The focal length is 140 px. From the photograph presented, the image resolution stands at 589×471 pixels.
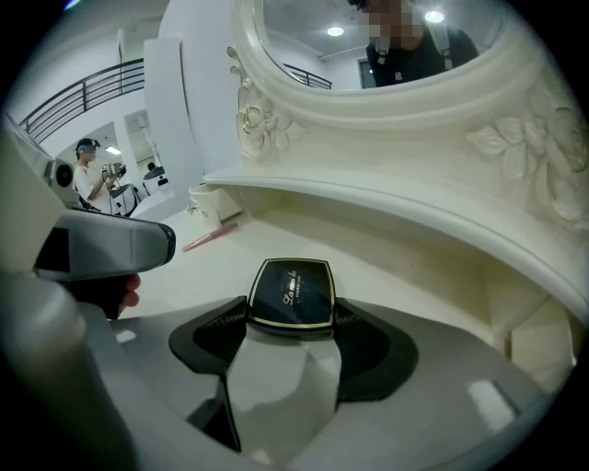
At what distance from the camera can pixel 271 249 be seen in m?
0.187

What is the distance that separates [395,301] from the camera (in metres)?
0.104

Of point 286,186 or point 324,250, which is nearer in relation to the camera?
point 286,186

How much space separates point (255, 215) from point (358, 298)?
23.0 cm

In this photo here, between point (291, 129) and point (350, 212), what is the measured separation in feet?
0.593

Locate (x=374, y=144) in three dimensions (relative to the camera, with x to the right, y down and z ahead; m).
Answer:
(0.105, -0.112, 0.146)

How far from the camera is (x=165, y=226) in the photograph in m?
0.062

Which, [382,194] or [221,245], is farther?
[221,245]

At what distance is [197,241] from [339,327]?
0.799 feet

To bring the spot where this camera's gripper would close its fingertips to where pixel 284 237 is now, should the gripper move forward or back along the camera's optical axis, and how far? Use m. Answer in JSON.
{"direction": "forward", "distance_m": 0.098}

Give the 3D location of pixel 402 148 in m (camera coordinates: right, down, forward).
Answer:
(0.132, -0.100, 0.125)

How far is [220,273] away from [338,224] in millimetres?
181

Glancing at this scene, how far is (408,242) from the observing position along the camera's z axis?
0.502ft

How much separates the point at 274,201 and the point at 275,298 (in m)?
0.233

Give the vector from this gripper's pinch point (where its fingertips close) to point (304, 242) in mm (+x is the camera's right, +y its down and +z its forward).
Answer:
(24, -39, 84)

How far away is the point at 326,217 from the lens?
0.759 ft

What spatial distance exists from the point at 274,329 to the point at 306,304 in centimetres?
2.6

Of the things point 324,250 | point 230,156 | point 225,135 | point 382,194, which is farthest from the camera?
point 230,156

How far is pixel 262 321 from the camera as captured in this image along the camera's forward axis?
0.263ft

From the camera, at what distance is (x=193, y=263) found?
18.0 centimetres

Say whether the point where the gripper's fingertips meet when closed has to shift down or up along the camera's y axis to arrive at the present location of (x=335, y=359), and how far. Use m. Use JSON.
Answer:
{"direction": "down", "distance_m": 0.040}

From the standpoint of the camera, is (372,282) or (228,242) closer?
(372,282)

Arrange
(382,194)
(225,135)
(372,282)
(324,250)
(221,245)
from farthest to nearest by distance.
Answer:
(225,135)
(221,245)
(324,250)
(372,282)
(382,194)

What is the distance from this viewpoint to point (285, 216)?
0.255m

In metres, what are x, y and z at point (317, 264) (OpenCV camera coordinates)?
(0.020, 0.025, 0.105)

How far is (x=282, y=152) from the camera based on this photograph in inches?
10.24

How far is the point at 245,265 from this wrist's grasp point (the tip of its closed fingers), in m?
0.082
